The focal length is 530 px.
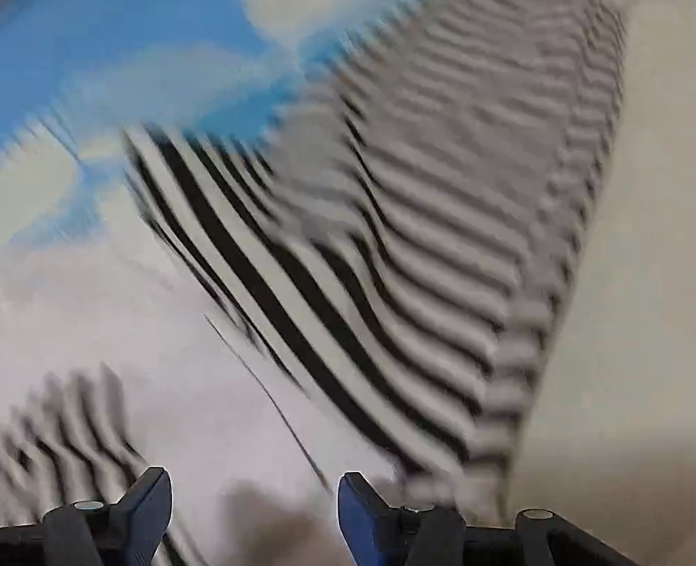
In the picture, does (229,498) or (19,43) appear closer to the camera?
(229,498)

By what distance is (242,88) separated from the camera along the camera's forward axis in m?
0.340

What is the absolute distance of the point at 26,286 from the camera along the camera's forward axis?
0.920ft

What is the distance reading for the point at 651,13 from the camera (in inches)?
11.61

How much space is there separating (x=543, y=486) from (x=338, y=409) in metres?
0.087

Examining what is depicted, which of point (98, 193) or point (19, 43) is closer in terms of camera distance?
point (98, 193)

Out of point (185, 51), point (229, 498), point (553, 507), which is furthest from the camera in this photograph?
point (185, 51)

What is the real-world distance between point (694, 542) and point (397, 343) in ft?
0.482

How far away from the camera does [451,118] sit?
27.9 cm

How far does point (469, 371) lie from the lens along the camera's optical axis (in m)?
0.207

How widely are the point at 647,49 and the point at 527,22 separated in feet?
0.265

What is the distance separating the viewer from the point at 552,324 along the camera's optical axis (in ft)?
0.685

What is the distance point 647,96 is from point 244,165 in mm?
238

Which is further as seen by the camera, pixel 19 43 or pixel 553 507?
pixel 19 43

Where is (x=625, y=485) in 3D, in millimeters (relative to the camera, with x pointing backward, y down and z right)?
(-170, 69, 106)

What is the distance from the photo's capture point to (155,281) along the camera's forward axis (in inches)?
10.73

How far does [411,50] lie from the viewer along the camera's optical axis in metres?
0.318

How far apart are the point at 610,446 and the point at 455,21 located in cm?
27.5

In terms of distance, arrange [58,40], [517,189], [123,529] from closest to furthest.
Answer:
[123,529]
[517,189]
[58,40]

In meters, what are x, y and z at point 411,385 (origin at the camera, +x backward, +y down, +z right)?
(-0.210, 0.040, 0.026)

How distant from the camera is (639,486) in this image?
16.8cm

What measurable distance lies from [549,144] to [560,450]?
0.152 m

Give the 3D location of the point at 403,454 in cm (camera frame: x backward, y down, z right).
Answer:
(-19.6, 6.4, 2.2)
